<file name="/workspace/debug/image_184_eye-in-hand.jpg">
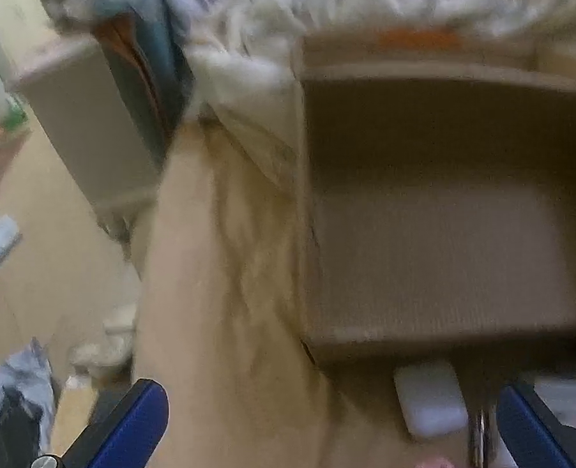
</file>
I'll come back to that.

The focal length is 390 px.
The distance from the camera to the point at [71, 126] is 798 millimeters.
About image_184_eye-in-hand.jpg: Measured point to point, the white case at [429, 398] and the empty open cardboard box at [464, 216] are 160 millimeters apart.
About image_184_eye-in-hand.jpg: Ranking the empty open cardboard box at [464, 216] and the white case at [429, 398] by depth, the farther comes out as the empty open cardboard box.
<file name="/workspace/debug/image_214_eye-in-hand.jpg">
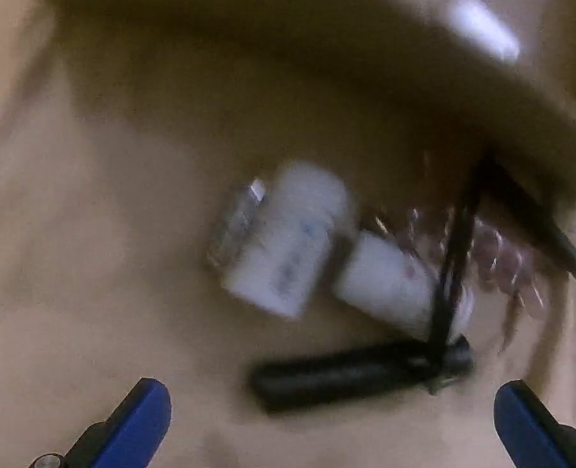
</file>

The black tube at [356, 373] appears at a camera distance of 131 millimeters.
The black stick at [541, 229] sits 152 millimeters from the camera.
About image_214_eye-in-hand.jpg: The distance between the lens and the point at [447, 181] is 151 millimeters.
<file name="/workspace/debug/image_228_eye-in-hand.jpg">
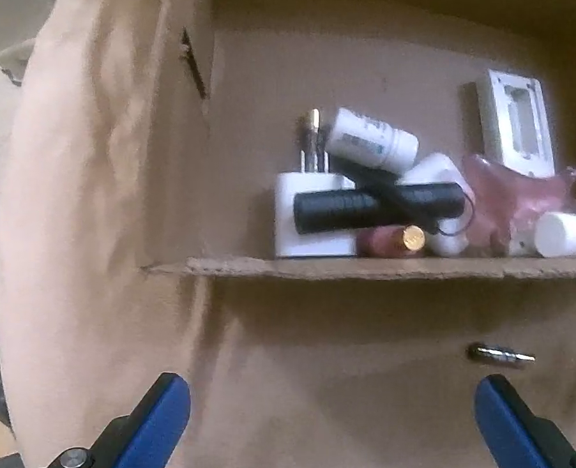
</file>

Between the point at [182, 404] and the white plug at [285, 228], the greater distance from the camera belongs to the white plug at [285, 228].
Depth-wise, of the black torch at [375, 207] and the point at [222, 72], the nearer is the black torch at [375, 207].
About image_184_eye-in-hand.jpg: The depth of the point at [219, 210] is 396 millimeters.
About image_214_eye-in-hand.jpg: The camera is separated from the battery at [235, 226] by 125 millimeters.
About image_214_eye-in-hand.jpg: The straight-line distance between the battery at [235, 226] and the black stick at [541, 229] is 134 millimeters.
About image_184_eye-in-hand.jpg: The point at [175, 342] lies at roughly 305 millimeters from the camera.
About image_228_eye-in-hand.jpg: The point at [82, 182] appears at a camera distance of 220 millimeters.
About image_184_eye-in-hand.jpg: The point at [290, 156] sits 372 millimeters from the camera.
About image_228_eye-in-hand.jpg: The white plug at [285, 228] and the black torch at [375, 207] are 44 millimeters apart.
